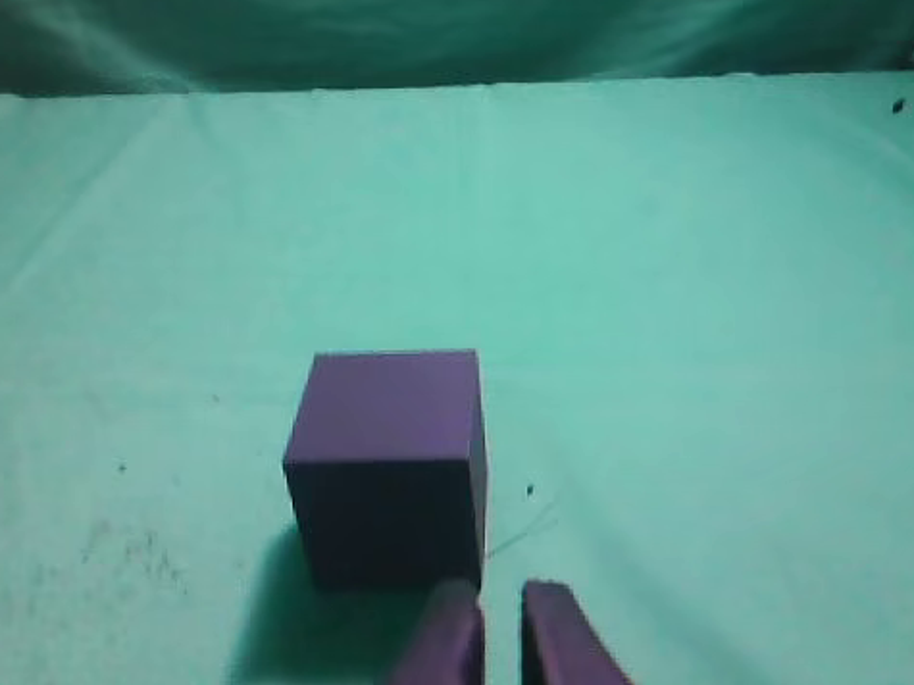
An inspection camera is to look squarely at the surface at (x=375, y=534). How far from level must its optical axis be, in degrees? 1
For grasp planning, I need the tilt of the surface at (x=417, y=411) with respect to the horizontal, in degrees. 1
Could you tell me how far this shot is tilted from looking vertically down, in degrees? 55
